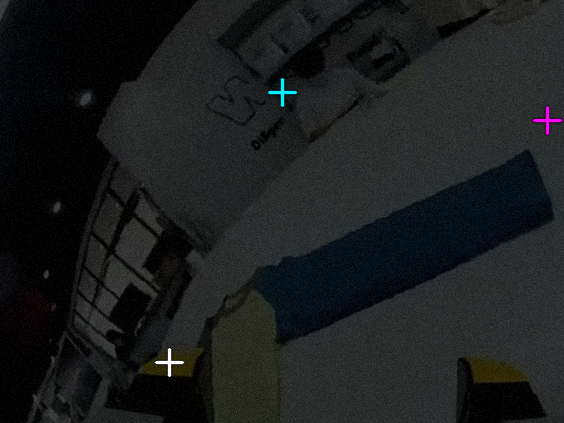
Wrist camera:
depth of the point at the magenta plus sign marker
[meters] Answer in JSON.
{"result_m": 0.167}
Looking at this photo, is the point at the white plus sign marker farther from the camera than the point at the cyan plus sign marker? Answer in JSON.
{"result": false}
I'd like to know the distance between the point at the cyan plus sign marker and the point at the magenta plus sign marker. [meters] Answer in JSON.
{"result_m": 2.665}
